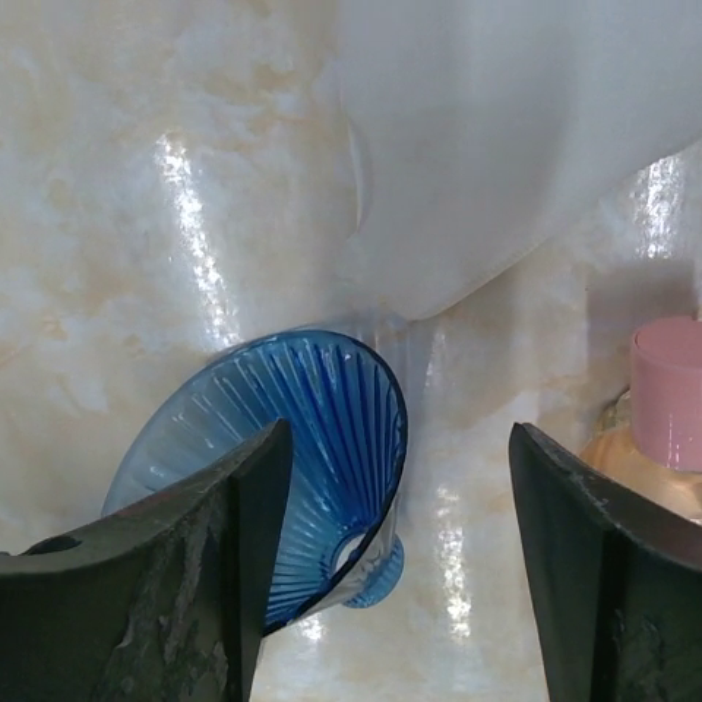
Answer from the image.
Question: For the next grasp on the pink cap located at <693, 369>, shift left or shift right?
Answer: right

Question: How far into the scene is the pink cap located at <693, 369>, counting from the camera in cm? A rough figure will do. Leave out the unit.
Answer: 13

